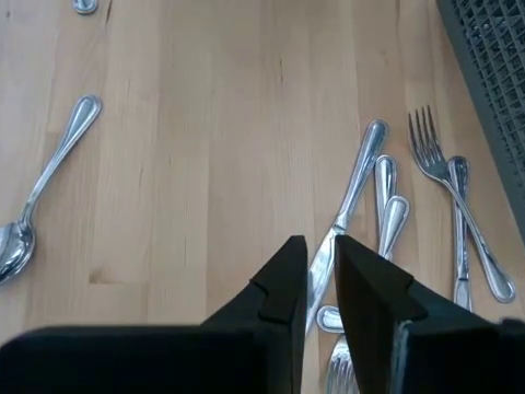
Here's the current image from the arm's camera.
Which way, and how far, should the hand shift sideways to be centered on the fork at <430, 159> in centimetres?
right: 12.5 cm
What's the left-right separation from the fingertips to the slim silver utensil at <458, 169> in centimetres?
right: 15.2 cm
In this picture, how far from the camera is the slim silver utensil at <458, 169> in centimetres?
approx. 33.5 cm
How far away along the pointing direction is the fork at <430, 159> from the gripper fingertips in centimetres?
approx. 23.0 cm
